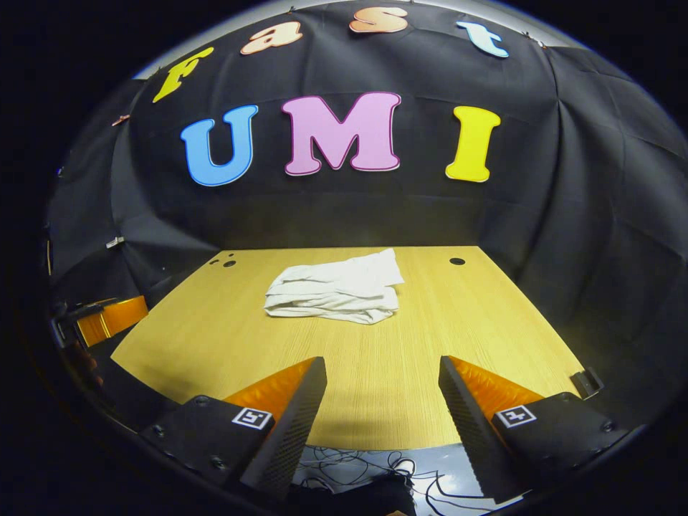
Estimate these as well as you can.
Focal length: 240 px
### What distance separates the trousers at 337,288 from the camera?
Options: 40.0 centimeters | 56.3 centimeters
56.3 centimeters

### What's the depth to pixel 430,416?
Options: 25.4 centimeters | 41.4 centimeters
25.4 centimeters

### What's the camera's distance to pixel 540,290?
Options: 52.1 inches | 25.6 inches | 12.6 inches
25.6 inches

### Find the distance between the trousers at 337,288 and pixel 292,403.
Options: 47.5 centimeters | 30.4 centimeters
47.5 centimeters

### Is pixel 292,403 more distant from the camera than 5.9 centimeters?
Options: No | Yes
Yes

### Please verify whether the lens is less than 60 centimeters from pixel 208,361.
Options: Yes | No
Yes

